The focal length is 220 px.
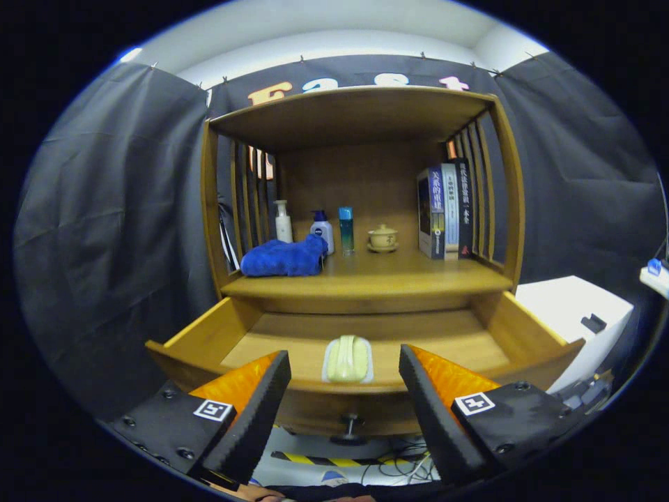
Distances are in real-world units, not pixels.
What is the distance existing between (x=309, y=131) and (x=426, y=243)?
456 millimetres

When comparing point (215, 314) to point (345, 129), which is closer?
point (215, 314)

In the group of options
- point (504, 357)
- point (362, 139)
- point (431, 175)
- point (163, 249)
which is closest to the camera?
point (504, 357)

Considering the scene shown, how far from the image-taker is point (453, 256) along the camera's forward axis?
490 millimetres

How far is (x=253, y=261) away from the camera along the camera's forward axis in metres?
0.475

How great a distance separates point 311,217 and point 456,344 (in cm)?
59.6

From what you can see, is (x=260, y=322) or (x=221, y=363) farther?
(x=260, y=322)

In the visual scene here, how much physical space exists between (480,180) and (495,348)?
40.8 centimetres

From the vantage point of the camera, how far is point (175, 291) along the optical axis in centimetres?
85.2

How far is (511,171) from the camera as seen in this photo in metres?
0.266

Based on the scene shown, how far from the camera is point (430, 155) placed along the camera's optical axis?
24.15 inches

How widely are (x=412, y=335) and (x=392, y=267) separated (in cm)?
18.4

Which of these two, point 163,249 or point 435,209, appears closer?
point 435,209

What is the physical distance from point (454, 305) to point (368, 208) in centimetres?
41.9

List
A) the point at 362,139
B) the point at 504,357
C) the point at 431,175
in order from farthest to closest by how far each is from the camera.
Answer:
the point at 362,139, the point at 431,175, the point at 504,357

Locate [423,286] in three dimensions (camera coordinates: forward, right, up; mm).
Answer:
(363, 153, -70)

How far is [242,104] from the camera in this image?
922 millimetres

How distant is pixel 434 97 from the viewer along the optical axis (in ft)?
0.958

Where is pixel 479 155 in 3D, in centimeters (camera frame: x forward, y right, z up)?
(40.2, 34.3, 26.5)

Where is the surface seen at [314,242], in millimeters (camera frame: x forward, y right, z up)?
(570, -51, 25)

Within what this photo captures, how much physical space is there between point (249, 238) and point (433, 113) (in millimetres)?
582

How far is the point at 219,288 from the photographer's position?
0.409 m

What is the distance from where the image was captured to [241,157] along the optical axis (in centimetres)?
52.5
